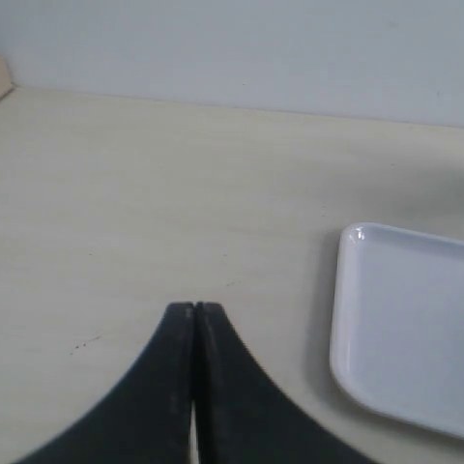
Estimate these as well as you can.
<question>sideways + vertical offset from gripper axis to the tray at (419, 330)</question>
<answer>16.2 cm right, then 13.3 cm down</answer>
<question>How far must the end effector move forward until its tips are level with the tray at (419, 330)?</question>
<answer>19.7 cm</answer>
